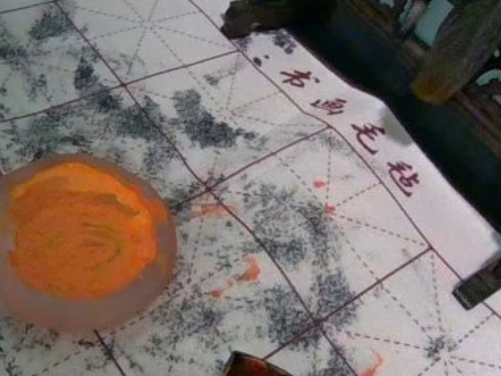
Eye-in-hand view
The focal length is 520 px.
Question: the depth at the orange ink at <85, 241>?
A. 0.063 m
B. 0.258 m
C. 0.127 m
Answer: B

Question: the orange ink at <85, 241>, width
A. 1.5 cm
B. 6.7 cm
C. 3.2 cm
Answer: B

